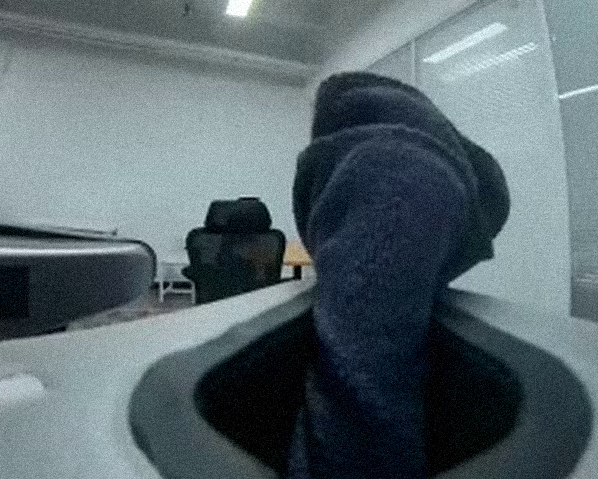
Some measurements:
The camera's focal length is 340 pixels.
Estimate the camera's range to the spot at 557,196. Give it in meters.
1.43

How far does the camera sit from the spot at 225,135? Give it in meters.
4.62

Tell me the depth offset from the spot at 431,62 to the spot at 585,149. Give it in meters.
-0.97

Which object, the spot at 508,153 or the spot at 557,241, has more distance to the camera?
spot at 508,153

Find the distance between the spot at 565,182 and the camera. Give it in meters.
1.37

